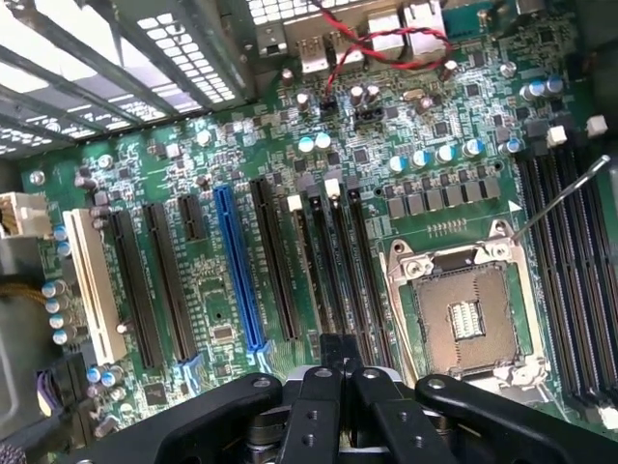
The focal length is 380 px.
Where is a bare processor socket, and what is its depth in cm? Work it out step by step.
Position in the image: (467, 313)
Opposite edges: (414, 322), (534, 299)
Span in pixels = √((534 − 414)² + (322 − 299)²) = 122 px
Actual span ≈ 6.8 cm
Distance = focal length × actual span / span in pixels = 380 × 6.8 / 122 = 21.2 cm
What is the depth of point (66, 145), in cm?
21.4
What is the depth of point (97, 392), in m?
0.21
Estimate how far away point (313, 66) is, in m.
0.19
